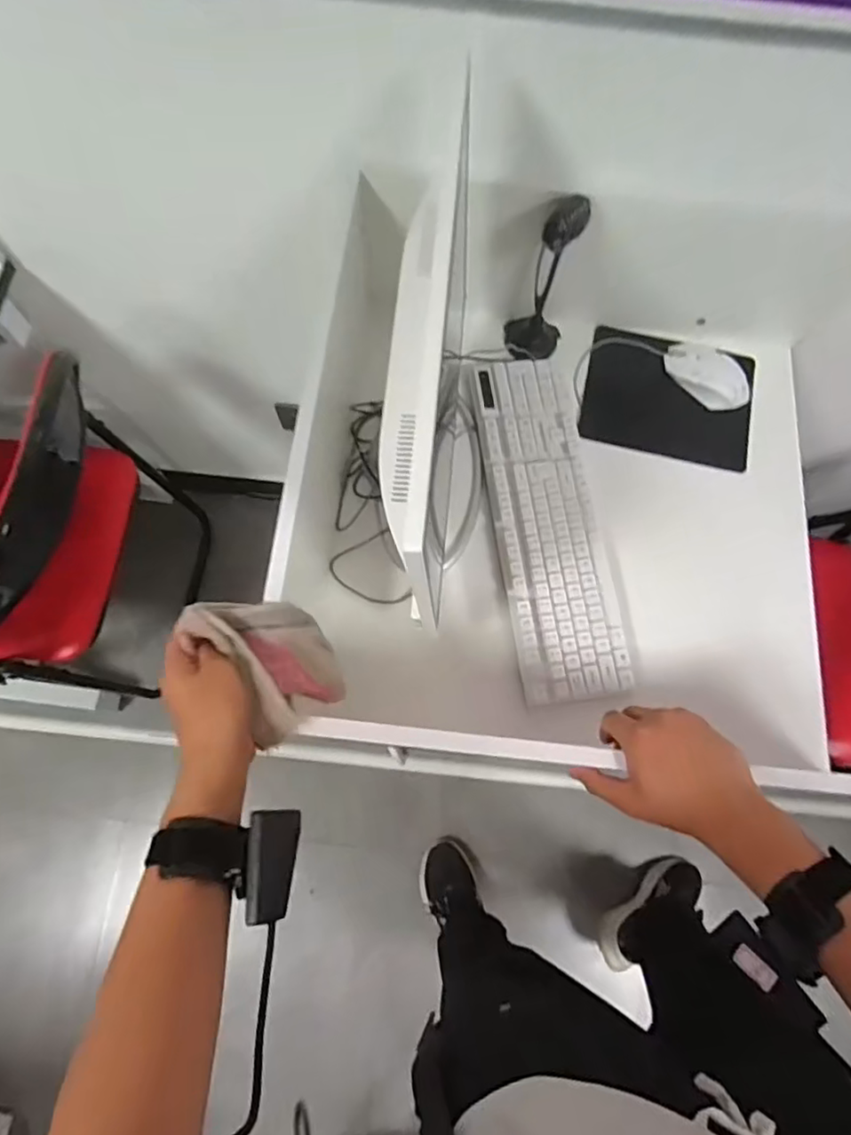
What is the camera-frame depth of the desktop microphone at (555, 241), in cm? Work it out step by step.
Opposite edges: (568, 194), (525, 359)
Actual size parallel to the image plane ≈ 20.0 cm
Size in the image = √((568 - 525)² + (359 - 194)²) = 171 px
Focal length ≈ 610 px
Distance = focal length · actual size / size in the image = 610 · 20.0 / 171 = 71.3 cm
